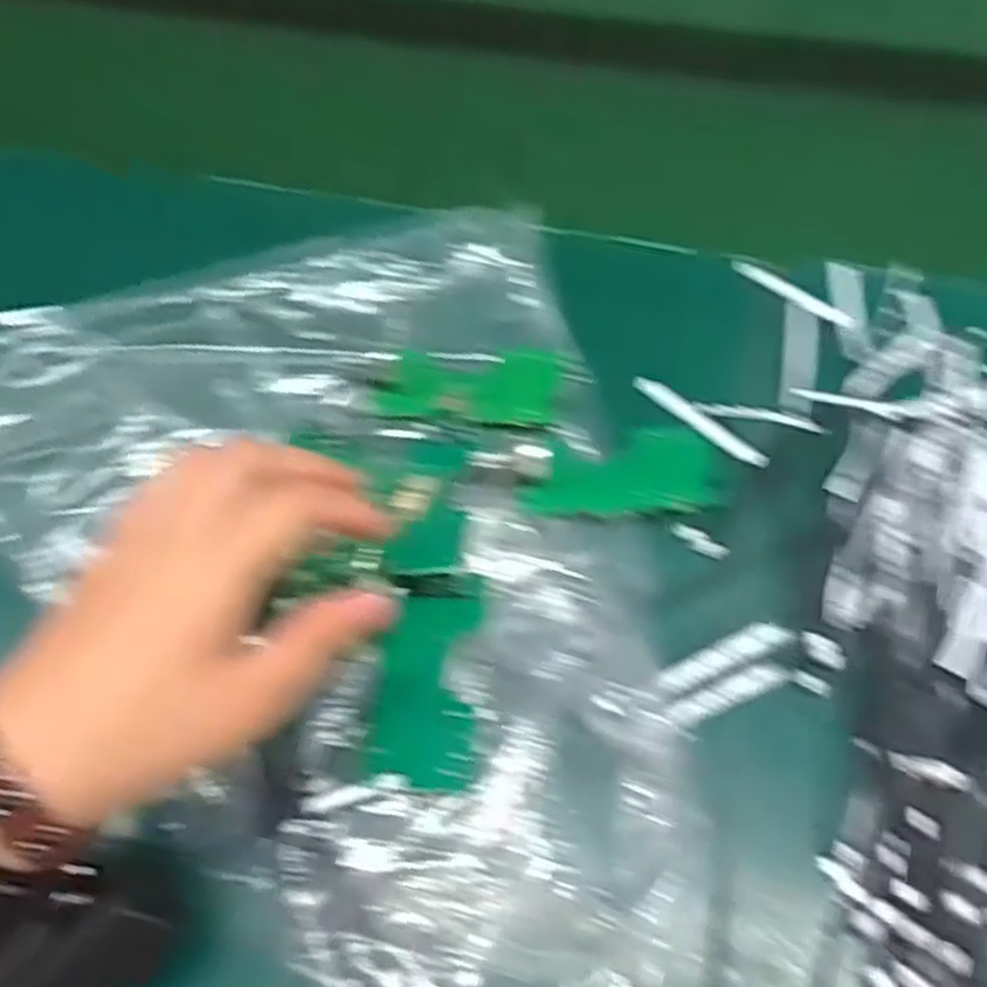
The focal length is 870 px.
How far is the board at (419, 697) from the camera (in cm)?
32.2
